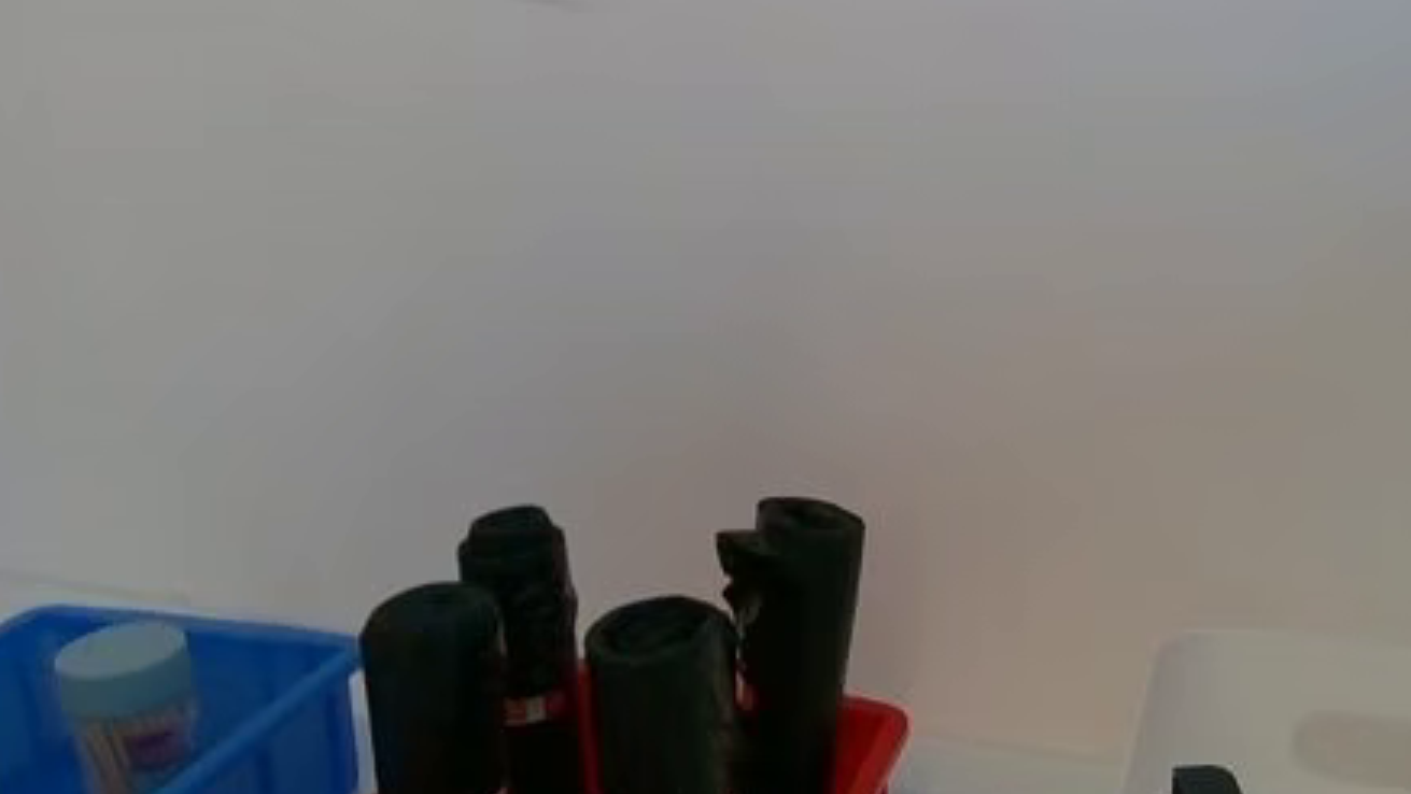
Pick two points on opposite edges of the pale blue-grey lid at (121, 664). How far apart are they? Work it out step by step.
Real size ~ 3.8 cm
Edges: (113, 628), (132, 713)
Size in pixels = sqrt((132 - 113)**2 + (713 - 628)**2) = 87 px
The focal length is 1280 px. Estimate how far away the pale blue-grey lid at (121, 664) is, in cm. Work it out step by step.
Distance from the camera = focal length * real size / size in pixels = 1280 * 3.8 / 87 = 55.9 cm
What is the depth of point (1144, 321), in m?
0.533
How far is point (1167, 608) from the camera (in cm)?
57.2
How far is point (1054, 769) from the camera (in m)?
0.592
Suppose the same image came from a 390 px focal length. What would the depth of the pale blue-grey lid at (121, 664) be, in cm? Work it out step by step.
Distance from the camera = focal length * real size / size in pixels = 390 * 3.8 / 87 = 17.0 cm
